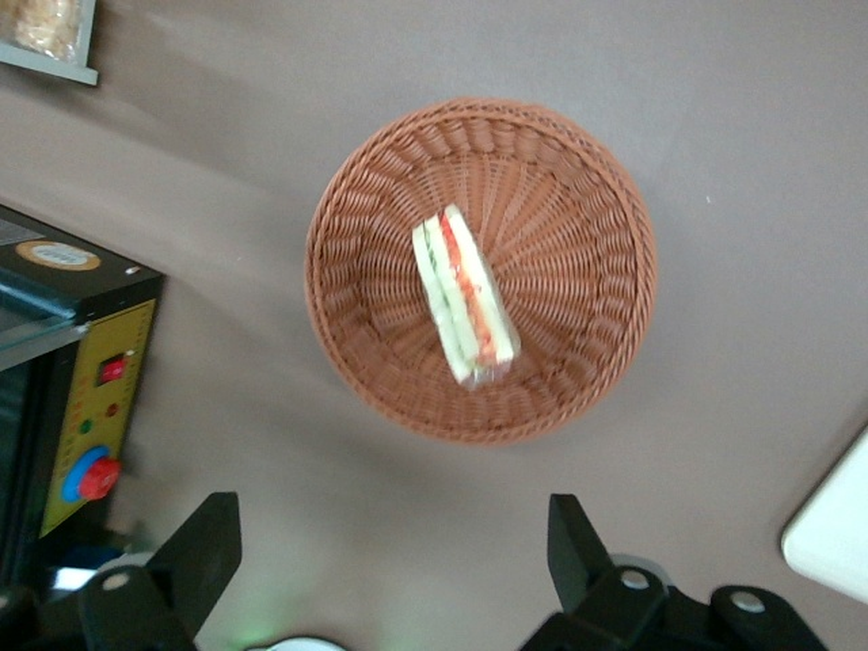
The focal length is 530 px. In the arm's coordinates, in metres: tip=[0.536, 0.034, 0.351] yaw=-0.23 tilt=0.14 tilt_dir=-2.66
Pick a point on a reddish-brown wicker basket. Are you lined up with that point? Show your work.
Reddish-brown wicker basket: at (556, 213)
Where the gripper would land: (454, 319)
Error right in the picture ≈ 0.082 m
Error up in the picture ≈ 0.075 m
Picture right, in the arm's axes = (cos(yaw), sin(yaw)) = (cos(-0.23), sin(-0.23)) = (0.974, -0.228)
Picture up, in the arm's axes = (-sin(yaw), cos(yaw)) = (0.228, 0.974)
Move = error right * picture right + error up * picture up = 0.082 * (0.974, -0.228) + 0.075 * (0.228, 0.974) = (0.097, 0.054) m
Target = tip + move = (0.536, 0.034) + (0.097, 0.054) = (0.633, 0.088) m
Distance to move = sqrt(0.097^2 + 0.054^2) = 0.111 m
Lined up (within 0.02 m)? 0.111 >= 0.02, so no
